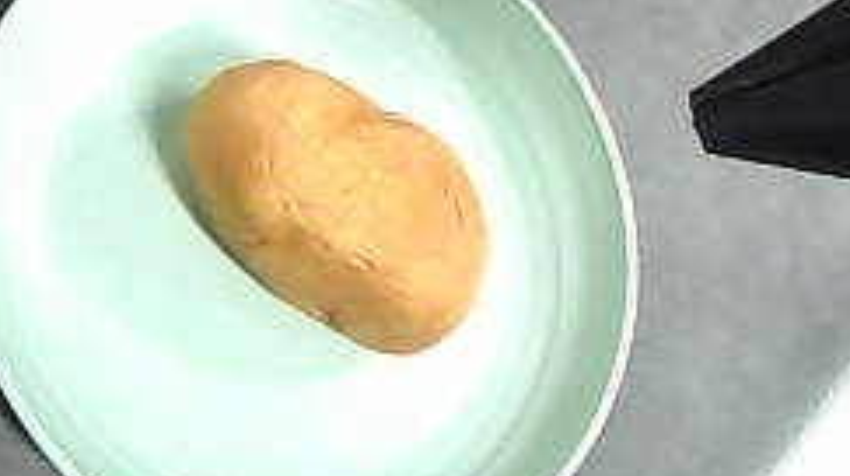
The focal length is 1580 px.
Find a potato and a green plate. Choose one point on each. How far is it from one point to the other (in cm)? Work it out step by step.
Potato: at (334, 197), depth ≈ 42.4 cm
Green plate: at (288, 460), depth ≈ 44.7 cm
Difference across the image ≈ 7.3 cm
Depth difference = 44.7 - 42.4 = 2.3 cm
Distance = √(difference across the image² + depth difference²) = √(7.3² + 2.3²) = 7.7 cm
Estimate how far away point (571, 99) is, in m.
0.482
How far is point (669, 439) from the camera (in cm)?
49.2
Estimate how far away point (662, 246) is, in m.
0.506
